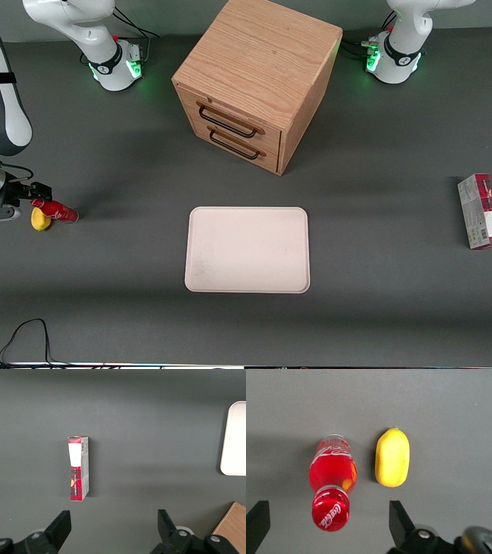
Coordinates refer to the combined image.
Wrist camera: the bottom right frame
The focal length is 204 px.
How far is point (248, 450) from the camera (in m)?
0.317
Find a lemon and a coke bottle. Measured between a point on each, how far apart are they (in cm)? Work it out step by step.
Lemon: pixel (392, 456), depth ≈ 27.6 cm
Coke bottle: pixel (331, 476), depth ≈ 17.8 cm
Offset across the image ≈ 7.9 cm
Depth offset = 27.6 - 17.8 = 9.8 cm
Distance = sqrt(offset across the image^2 + depth offset^2) = sqrt(7.9^2 + 9.8^2) = 12.6 cm
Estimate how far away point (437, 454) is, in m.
0.326
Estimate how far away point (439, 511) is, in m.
0.343
